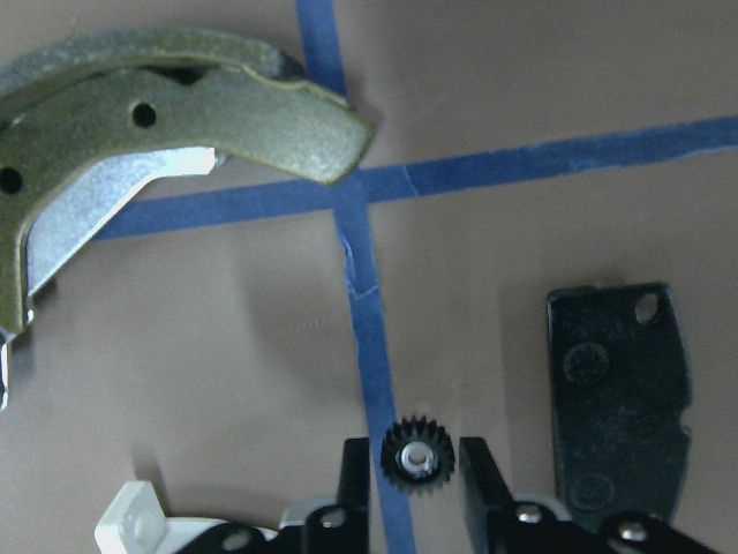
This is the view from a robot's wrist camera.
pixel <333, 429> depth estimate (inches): 7.1
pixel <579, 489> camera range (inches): 6.7
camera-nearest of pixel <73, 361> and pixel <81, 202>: pixel <81, 202>
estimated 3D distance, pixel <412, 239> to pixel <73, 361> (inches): 4.6
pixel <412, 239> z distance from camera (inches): 6.3
